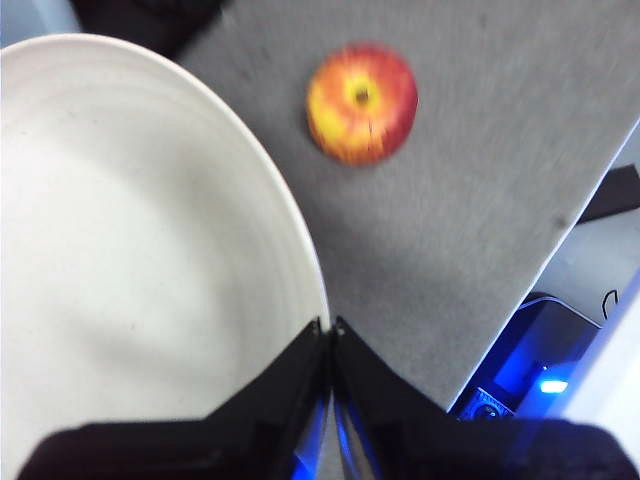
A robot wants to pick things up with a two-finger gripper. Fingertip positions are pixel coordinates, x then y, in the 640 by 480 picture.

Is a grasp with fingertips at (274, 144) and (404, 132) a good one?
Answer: No

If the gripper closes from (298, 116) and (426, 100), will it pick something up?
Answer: Yes

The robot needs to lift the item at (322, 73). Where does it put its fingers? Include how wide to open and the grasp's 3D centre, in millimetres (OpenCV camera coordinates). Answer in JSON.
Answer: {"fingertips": [[298, 123], [428, 107]], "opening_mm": 90, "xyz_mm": [24, -87, 315]}

